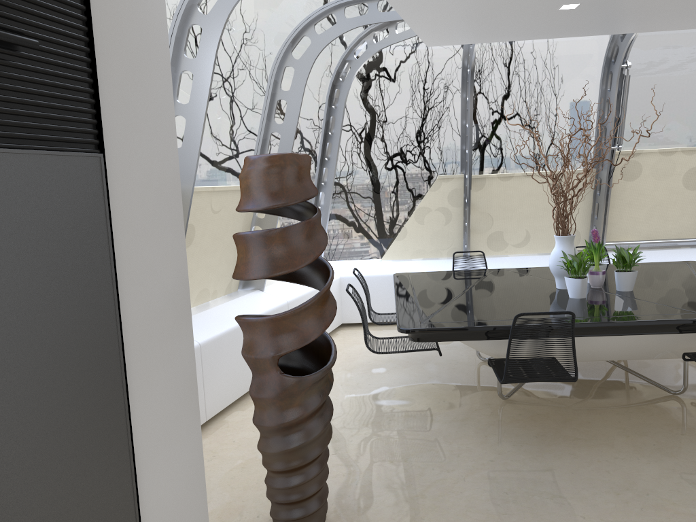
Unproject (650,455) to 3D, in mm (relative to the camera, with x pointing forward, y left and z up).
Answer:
(3564, -1786, -1147)

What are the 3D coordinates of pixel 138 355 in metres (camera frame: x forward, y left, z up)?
(2.07, 0.72, -0.32)

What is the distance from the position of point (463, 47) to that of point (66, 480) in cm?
591

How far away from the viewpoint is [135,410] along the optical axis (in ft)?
6.72

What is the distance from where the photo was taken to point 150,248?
2134 mm

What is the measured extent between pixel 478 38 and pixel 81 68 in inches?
166

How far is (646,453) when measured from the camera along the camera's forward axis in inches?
141

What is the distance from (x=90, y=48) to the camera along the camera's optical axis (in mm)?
1850

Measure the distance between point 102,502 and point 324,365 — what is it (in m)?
1.37

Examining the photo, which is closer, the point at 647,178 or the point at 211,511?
the point at 211,511

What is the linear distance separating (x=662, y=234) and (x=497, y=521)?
18.3 feet

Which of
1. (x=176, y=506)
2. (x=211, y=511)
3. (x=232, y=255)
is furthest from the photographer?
(x=232, y=255)

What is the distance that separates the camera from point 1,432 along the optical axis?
152 centimetres

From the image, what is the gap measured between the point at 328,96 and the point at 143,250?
16.5 feet

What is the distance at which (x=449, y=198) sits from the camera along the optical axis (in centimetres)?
723

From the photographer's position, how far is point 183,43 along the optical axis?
3965 mm

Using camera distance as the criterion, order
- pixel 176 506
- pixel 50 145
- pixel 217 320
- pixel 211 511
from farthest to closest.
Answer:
pixel 217 320 > pixel 211 511 > pixel 176 506 > pixel 50 145

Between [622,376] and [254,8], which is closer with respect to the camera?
[254,8]

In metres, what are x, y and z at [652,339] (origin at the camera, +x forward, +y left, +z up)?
(4.07, -2.05, -0.53)

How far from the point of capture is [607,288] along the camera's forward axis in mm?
4790

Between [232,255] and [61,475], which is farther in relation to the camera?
[232,255]

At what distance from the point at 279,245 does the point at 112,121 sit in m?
0.94

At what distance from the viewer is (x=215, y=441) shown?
13.4ft
